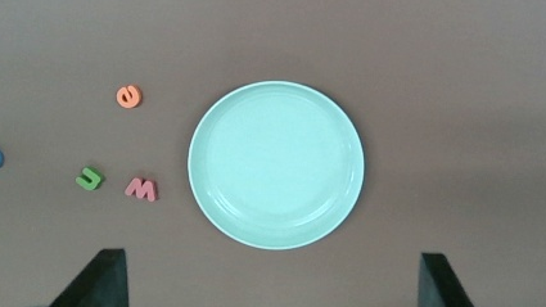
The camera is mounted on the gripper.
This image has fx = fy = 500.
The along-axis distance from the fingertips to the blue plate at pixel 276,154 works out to 412 mm.
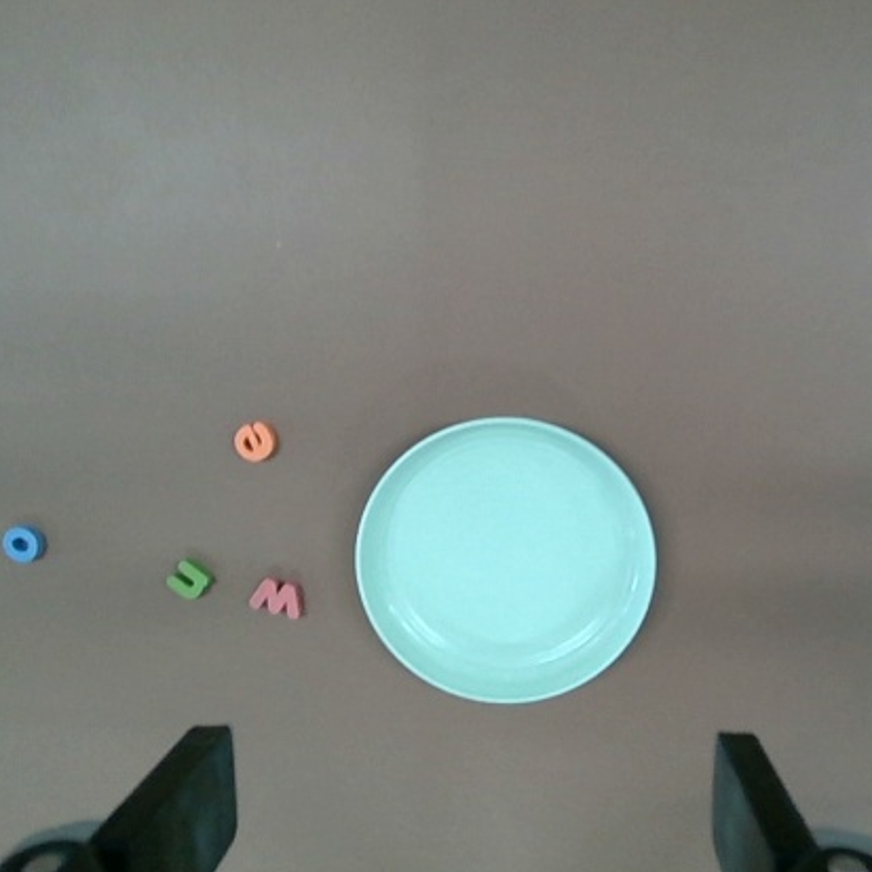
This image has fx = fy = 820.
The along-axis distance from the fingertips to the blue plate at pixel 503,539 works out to 393 mm.
